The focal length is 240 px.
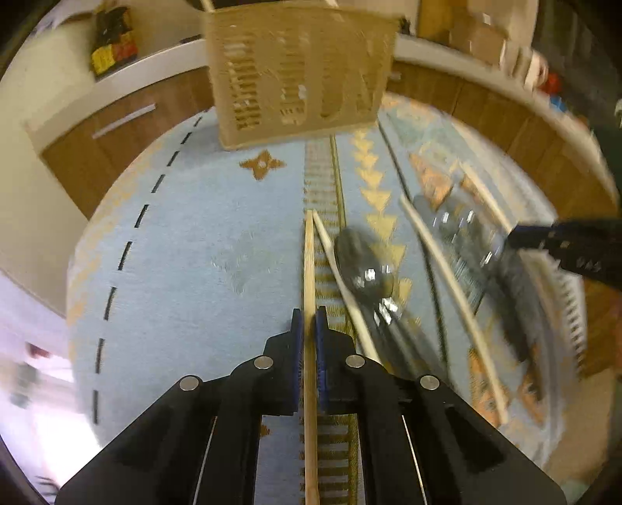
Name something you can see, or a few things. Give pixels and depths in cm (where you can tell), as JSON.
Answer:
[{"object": "pale blue patterned rug", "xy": [194, 241], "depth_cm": 15.9}, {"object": "single thin wooden chopstick", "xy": [310, 310]}, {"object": "tan slotted plastic basket", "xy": [299, 70], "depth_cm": 16.4}]

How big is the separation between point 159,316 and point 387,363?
14.5cm

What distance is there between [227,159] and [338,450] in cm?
24.7

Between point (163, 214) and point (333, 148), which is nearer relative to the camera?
point (163, 214)

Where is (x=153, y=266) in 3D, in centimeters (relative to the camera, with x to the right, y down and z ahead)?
(-11.5, 0.7, 14.7)

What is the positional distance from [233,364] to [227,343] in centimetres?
1.3

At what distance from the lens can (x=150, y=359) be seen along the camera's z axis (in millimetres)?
115

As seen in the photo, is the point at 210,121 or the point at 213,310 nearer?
the point at 213,310

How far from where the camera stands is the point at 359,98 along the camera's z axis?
0.692ft

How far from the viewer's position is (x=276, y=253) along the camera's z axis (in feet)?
0.515

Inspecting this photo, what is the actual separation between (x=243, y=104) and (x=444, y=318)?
238 mm

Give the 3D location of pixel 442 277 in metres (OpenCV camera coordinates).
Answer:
(0.095, 0.014, 0.154)

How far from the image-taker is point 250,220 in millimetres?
170

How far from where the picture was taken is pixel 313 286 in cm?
14.3

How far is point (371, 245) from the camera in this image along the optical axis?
140 mm

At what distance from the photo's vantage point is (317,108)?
0.676 ft

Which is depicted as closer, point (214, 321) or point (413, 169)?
point (214, 321)

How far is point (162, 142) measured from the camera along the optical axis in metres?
0.231
